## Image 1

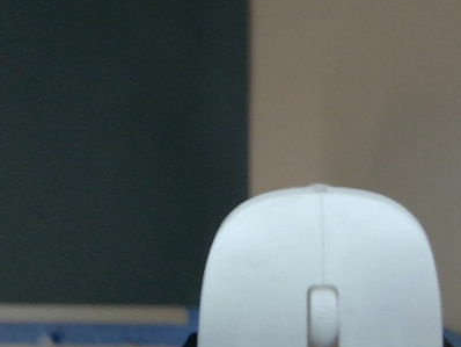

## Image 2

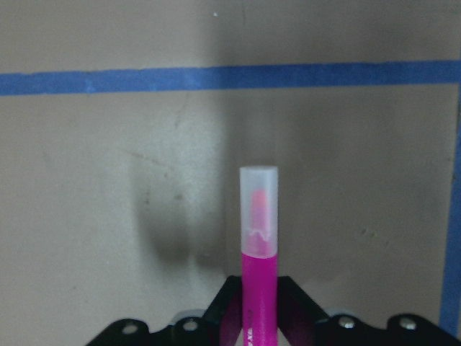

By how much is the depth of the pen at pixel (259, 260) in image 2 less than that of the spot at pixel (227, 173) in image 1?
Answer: 2.9 inches
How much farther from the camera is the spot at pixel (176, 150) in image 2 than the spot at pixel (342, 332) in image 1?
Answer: 1.3 inches
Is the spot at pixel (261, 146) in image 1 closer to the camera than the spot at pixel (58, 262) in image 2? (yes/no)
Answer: no
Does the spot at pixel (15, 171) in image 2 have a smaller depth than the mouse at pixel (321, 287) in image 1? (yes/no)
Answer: no
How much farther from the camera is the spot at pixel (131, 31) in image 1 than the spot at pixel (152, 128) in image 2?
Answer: 1.8 inches
